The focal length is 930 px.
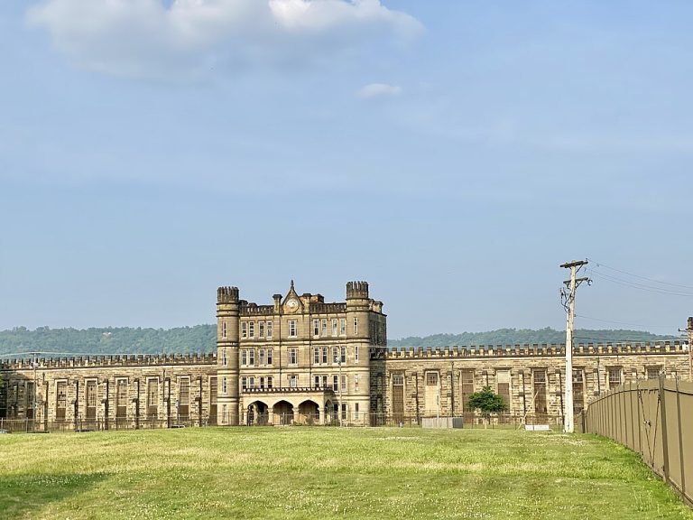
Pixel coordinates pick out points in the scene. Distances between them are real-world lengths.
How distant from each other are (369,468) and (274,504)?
25.4 feet

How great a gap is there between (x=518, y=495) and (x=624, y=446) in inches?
605

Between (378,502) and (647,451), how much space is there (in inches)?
406

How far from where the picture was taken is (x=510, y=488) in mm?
25531

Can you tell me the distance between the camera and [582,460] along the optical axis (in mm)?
32031

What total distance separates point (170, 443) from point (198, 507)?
22.8 metres

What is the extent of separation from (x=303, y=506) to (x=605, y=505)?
7.32m

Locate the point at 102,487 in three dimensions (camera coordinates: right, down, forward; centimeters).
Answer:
(-732, 684, 2798)

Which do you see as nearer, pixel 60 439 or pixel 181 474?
pixel 181 474

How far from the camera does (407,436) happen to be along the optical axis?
5144 centimetres

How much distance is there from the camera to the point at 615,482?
85.4 ft

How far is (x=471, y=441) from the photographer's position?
147ft

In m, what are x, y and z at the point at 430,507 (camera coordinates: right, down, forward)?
(2.05, 6.02, 22.67)

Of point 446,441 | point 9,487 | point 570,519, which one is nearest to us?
point 570,519

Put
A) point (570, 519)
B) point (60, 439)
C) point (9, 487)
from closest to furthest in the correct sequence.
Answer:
point (570, 519)
point (9, 487)
point (60, 439)

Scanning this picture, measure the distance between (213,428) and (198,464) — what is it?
136 ft

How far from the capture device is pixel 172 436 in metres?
53.2

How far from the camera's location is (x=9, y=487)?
2891 cm

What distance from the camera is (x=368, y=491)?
25578mm

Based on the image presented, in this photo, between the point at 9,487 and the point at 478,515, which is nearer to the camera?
the point at 478,515

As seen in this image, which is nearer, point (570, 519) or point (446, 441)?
point (570, 519)

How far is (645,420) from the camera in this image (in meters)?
29.3

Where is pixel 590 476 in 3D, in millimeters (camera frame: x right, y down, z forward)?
(7226, 6398, 27609)
